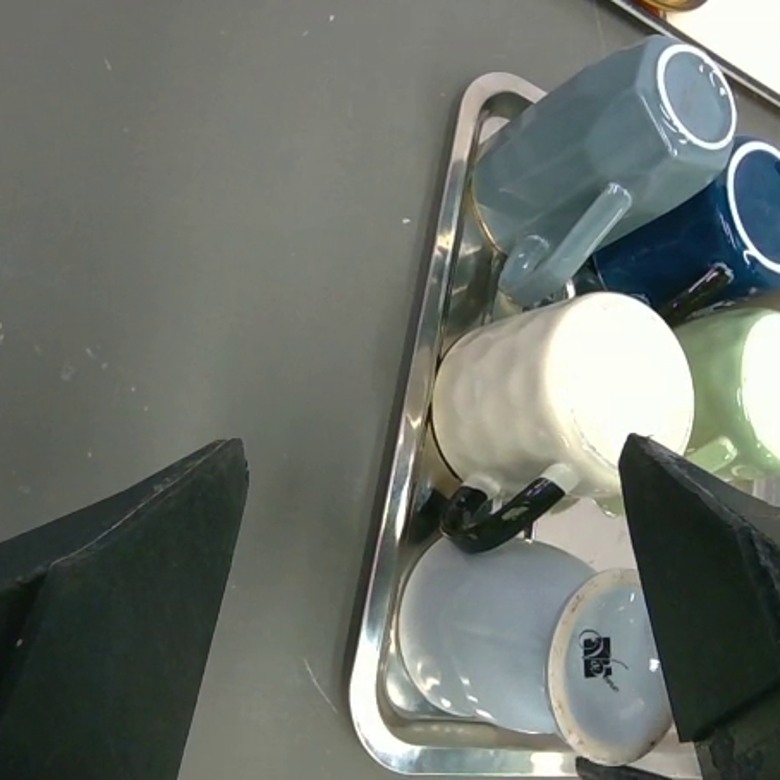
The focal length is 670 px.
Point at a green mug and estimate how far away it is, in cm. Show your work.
Position in the image: (763, 389)
Opposite edges: (749, 310), (763, 478)
Size in the image = sqrt((763 - 749)^2 + (478 - 310)^2) = 169 px
Actual size ≈ 7.9 cm
Depth = focal length * actual size / size in the image = 670 * 7.9 / 169 = 31.3 cm
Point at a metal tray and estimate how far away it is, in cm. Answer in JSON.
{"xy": [404, 732], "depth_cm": 28.5}
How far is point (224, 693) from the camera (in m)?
0.258
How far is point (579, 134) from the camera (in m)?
0.289
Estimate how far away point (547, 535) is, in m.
0.345
